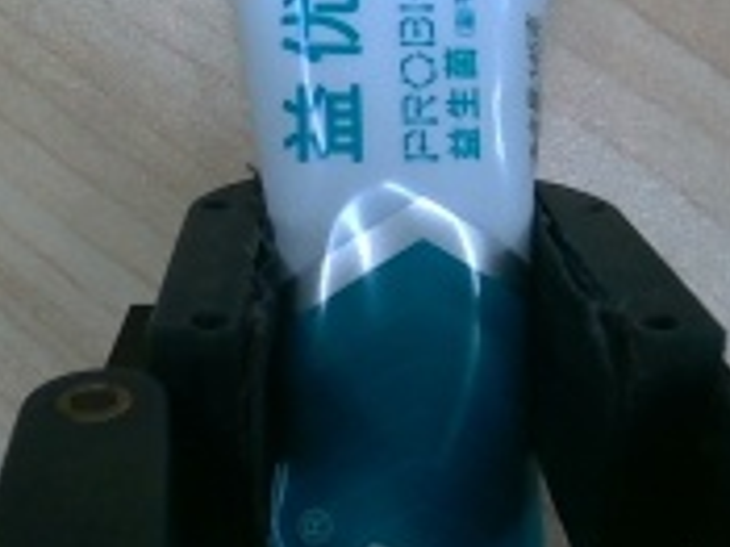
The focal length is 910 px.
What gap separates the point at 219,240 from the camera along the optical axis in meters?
0.080

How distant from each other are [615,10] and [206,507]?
0.076m

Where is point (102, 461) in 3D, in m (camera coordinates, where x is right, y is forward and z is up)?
(-0.018, 0.062, -0.013)

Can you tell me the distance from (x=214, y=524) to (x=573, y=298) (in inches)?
1.36

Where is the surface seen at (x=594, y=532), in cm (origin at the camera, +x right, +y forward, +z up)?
(1.9, 7.7, -2.1)

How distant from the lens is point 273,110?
0.256 feet

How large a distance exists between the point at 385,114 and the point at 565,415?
1.17 inches

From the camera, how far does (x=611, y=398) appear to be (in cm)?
7.2

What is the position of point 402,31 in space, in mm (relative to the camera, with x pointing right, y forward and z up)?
(4, 89, 24)

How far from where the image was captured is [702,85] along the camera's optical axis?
112mm

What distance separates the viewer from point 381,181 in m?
0.078

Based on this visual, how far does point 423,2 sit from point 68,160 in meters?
0.048

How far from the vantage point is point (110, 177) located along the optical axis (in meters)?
0.110

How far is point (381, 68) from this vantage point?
0.079 metres

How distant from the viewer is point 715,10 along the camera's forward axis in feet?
0.363

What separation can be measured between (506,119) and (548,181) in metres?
0.035

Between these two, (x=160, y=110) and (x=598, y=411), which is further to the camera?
(x=160, y=110)

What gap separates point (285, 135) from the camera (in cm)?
7.8

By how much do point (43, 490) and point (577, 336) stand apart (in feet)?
0.141

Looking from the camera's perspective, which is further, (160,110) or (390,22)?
(160,110)

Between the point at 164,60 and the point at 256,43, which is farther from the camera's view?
the point at 164,60
